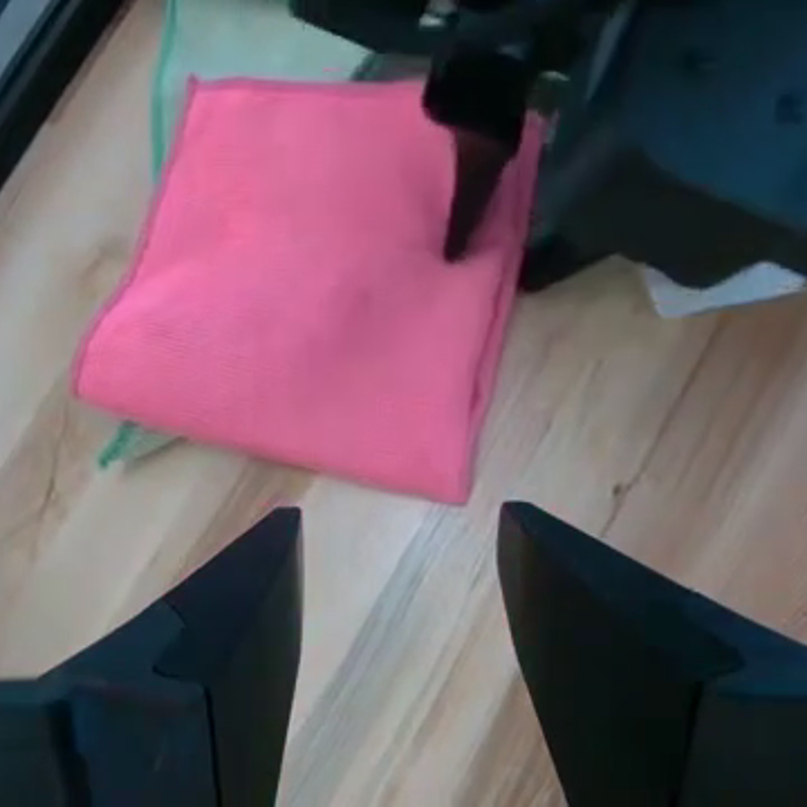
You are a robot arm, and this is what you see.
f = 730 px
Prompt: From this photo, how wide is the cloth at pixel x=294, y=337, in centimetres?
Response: 14.8 cm

